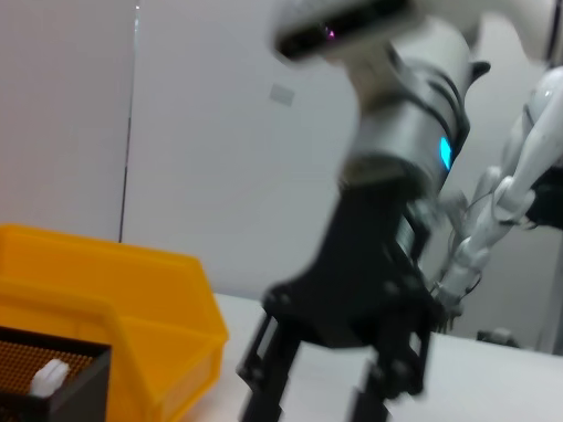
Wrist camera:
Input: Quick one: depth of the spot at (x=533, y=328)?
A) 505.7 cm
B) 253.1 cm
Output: B)
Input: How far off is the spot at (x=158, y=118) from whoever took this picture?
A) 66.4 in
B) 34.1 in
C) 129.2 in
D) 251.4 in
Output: B)
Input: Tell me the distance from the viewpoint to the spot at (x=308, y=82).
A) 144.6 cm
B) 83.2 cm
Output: B)
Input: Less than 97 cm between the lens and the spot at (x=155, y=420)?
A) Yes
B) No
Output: A)
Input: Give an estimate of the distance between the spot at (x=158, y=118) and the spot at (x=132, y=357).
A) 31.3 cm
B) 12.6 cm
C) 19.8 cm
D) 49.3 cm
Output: D)
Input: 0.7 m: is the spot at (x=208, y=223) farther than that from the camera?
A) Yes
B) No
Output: A)
